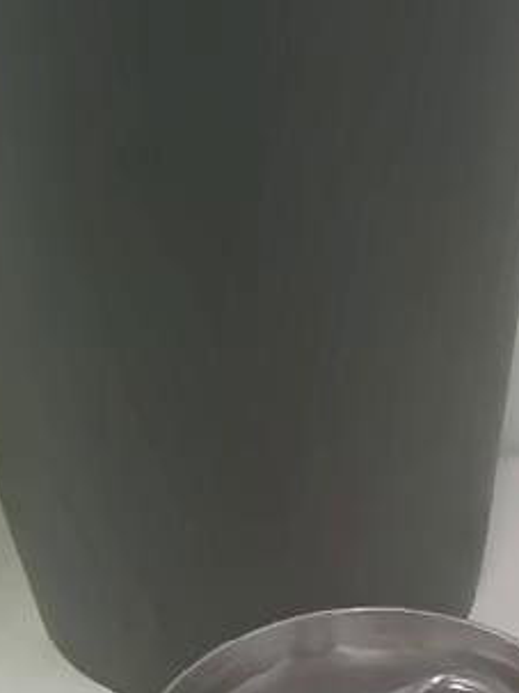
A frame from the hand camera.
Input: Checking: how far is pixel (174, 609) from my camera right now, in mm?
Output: 240
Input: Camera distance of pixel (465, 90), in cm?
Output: 20.4
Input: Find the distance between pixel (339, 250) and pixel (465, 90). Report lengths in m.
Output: 0.044
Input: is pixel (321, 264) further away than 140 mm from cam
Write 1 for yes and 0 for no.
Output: 1
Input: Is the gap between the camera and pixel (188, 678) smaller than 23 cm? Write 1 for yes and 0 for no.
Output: 1
